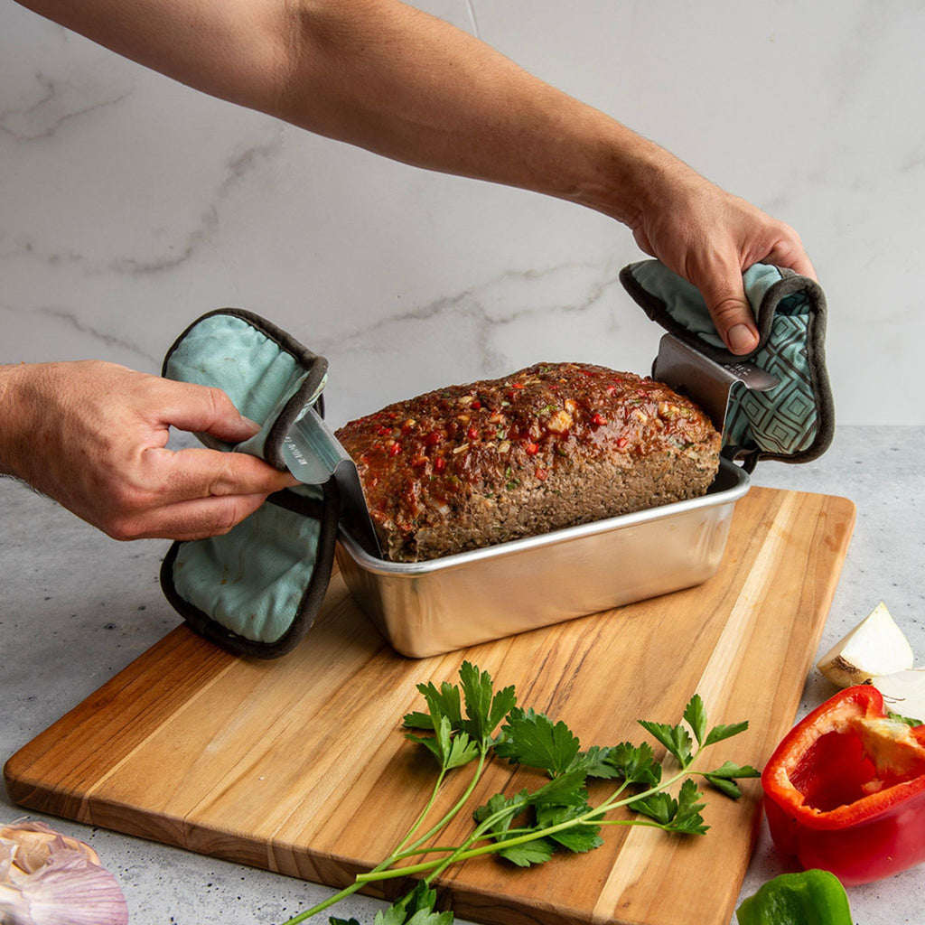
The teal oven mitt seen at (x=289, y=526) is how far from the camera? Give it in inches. Approximately 32 inches
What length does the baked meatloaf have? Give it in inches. Approximately 8 inches
